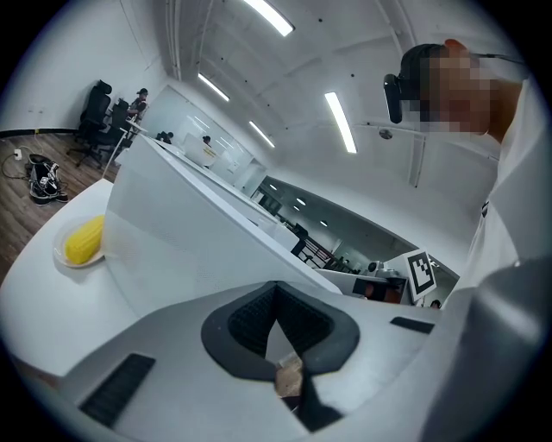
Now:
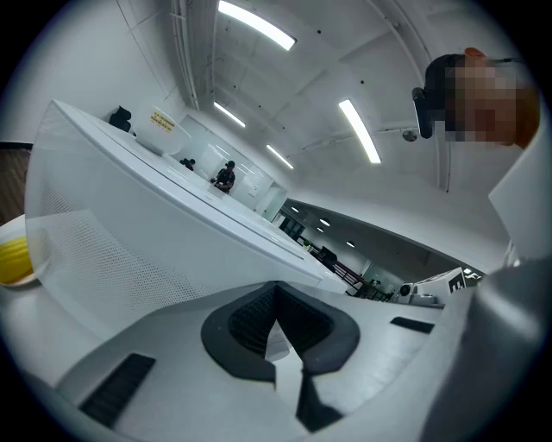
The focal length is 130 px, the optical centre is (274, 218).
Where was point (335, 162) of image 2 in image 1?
[315, 146]
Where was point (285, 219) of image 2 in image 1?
[264, 197]
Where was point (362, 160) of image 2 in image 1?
[341, 148]
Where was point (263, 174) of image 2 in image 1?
[243, 150]
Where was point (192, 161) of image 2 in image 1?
[170, 135]
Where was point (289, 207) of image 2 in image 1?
[267, 185]
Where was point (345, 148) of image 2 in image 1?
[327, 134]
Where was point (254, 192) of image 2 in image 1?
[233, 167]
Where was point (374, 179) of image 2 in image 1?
[351, 167]
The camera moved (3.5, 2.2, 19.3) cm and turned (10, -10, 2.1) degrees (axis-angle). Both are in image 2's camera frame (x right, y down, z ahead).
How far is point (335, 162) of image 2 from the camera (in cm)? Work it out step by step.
Match in image 1: (315, 146)
Lens distortion: too large to triangulate
Depth by eye ≈ 406.0 cm
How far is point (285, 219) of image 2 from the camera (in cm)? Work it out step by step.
Match in image 1: (264, 197)
Lens distortion: small
Without the rotation = (264, 197) rotated by (-10, 10, -2.1) degrees = (286, 220)
Disparity in x = 286 - 285 = 1 px, too small to triangulate
Depth by eye ≈ 401.3 cm
